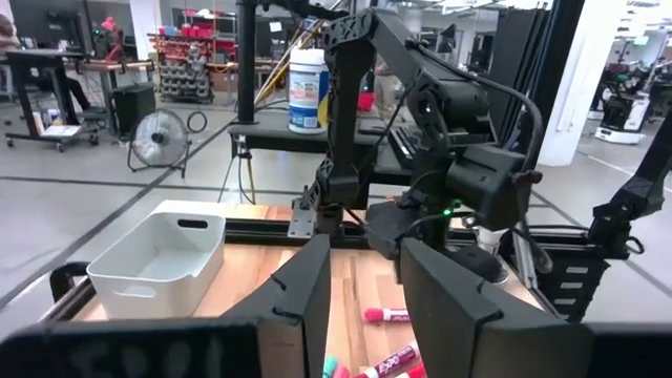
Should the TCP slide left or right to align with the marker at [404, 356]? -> Right.
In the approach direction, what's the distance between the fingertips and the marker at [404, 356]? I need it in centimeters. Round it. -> 24 cm.
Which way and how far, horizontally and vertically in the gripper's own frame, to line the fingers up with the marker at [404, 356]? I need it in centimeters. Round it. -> 7 cm right, then 29 cm down.
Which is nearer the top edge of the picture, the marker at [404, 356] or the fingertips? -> The fingertips.
